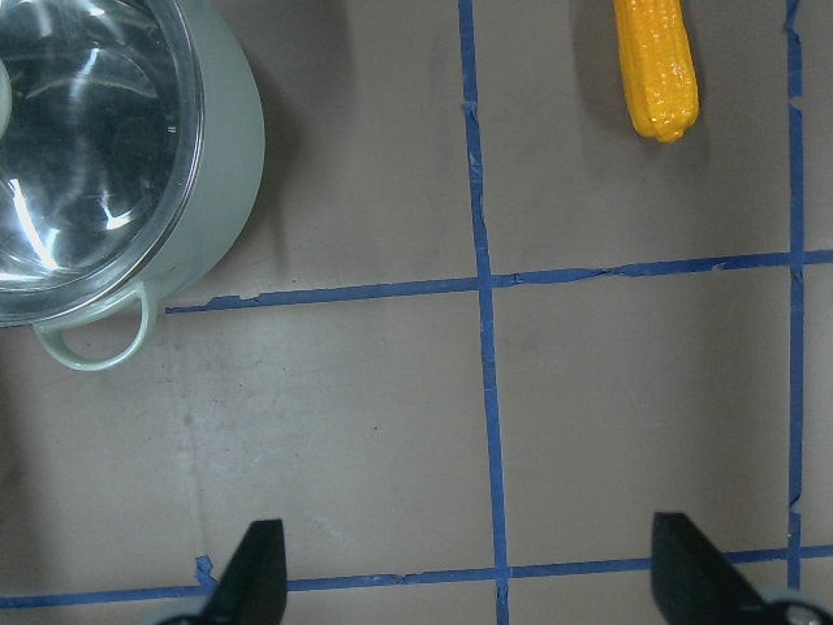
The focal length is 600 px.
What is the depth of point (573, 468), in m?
0.48
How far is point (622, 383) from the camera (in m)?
0.47
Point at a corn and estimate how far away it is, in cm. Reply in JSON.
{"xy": [655, 52], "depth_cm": 40.2}
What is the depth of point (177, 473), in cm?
48.3
